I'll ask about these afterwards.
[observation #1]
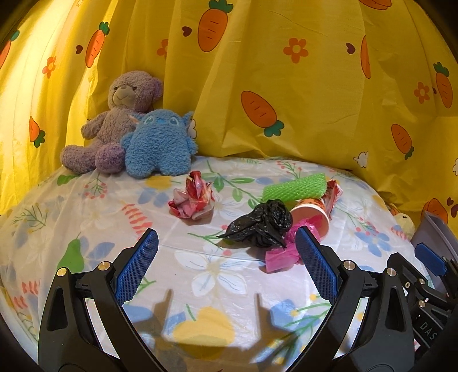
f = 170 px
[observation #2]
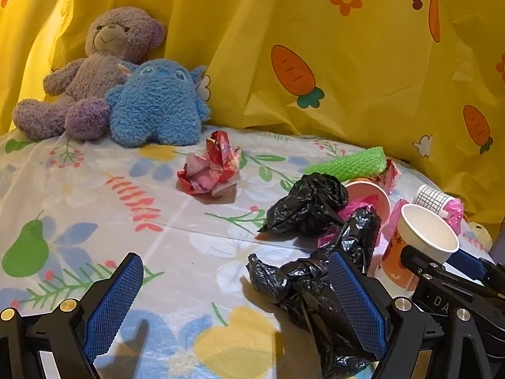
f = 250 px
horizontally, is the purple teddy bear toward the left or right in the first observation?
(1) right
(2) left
2

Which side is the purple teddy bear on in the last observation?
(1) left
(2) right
1

